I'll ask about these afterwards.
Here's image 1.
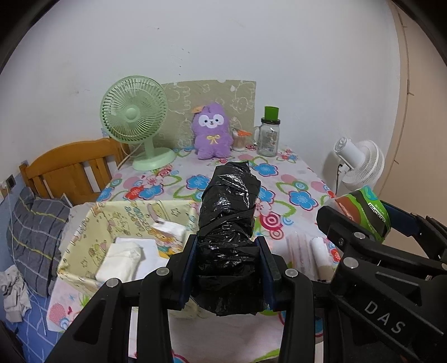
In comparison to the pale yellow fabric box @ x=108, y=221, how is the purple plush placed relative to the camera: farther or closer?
farther
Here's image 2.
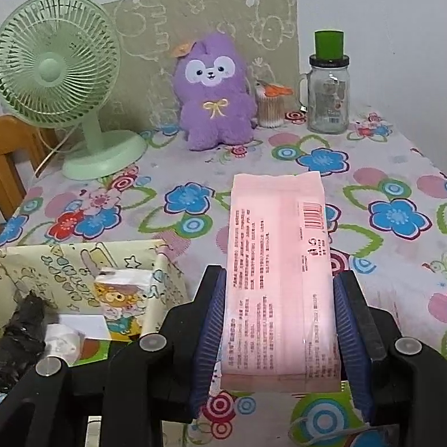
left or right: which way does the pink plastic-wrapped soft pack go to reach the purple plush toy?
left
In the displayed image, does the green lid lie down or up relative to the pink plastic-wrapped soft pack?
up
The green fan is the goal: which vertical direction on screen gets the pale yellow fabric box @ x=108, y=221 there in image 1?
up
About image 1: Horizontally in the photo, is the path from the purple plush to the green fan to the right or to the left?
left
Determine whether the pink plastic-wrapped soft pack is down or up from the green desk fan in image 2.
down
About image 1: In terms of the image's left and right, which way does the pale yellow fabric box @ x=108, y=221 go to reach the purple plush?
right
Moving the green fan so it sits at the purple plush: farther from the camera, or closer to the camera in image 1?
farther
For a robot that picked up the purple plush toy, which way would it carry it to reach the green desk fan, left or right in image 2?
left
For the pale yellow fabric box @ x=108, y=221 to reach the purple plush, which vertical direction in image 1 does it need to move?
up
